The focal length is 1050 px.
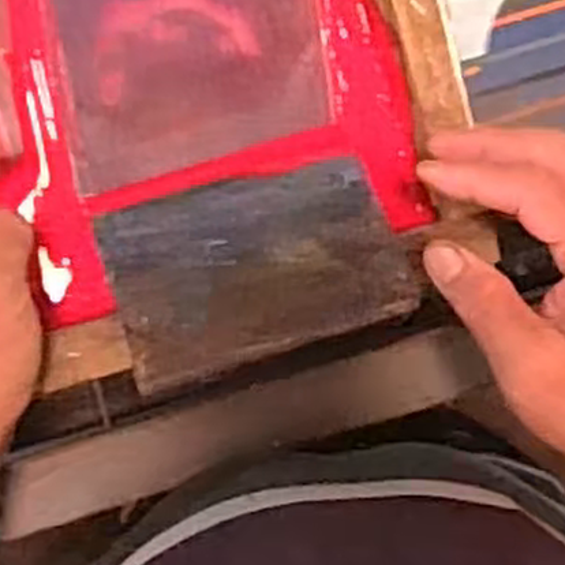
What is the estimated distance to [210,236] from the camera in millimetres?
472

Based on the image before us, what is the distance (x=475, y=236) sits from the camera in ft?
1.580

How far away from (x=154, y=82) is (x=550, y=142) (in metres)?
0.188

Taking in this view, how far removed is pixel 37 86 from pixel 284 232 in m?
0.133

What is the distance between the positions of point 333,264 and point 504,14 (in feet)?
0.538

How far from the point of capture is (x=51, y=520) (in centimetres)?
51.2

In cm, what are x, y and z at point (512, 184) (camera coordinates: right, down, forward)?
(9.1, -3.9, 41.2)

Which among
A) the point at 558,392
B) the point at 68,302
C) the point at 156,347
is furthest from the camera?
the point at 68,302

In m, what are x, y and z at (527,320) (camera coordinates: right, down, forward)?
(0.097, 0.015, 0.409)

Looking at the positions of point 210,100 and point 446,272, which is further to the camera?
point 210,100

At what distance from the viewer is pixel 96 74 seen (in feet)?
1.637

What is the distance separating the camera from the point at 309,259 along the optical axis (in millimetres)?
459

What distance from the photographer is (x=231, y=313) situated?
447 millimetres

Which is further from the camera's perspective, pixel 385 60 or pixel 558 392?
pixel 385 60

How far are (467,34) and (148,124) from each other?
0.527 feet

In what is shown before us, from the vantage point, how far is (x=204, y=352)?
44.0 centimetres

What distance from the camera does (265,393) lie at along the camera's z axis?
51.6 cm

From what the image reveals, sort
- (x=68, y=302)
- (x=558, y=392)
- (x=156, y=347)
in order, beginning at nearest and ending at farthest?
(x=558, y=392), (x=156, y=347), (x=68, y=302)

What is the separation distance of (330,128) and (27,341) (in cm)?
17.7

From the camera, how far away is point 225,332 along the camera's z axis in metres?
0.443

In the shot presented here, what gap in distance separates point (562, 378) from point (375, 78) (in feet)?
0.601

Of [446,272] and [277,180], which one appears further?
[277,180]

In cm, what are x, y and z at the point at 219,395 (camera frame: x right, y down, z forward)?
(-3.1, 5.6, 52.0)
